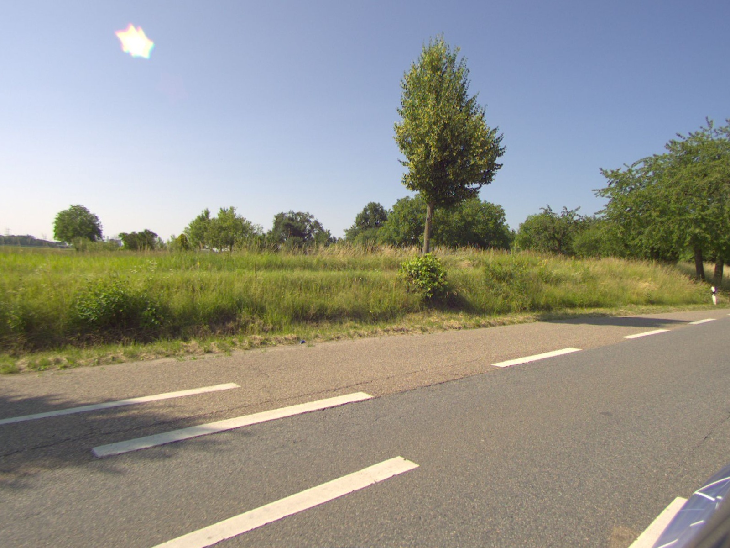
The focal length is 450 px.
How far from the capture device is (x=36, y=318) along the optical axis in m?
8.30

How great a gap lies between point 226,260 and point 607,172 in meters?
30.3

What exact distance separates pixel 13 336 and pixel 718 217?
35.8 meters

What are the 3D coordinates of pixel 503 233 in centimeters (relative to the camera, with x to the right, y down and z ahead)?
(2439, -697, 8103)

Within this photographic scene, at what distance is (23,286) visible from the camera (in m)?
8.83

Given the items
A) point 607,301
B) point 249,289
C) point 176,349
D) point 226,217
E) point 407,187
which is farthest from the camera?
point 226,217

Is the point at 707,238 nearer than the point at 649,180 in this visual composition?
Yes

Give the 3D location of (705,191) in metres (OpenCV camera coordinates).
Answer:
(21.97, -5.15, 30.26)

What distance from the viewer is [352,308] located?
12.8 metres

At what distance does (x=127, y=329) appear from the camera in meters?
9.22

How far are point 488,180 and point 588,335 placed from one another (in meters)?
6.20

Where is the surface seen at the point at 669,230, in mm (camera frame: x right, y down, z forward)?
(20814, -2845, 31977)

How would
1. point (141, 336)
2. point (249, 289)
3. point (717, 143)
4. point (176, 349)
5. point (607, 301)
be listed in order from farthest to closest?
point (717, 143)
point (607, 301)
point (249, 289)
point (141, 336)
point (176, 349)

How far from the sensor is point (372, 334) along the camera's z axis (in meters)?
11.1

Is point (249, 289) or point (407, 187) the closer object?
point (249, 289)

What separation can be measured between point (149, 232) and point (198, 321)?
5211cm

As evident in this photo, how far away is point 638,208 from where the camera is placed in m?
32.4

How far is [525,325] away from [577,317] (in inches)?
158

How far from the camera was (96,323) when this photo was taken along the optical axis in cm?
891

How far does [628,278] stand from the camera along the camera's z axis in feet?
86.1

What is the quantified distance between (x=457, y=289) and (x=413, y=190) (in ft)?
13.4

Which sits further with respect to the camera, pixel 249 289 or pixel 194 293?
pixel 249 289

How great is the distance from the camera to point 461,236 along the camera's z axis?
74106 millimetres
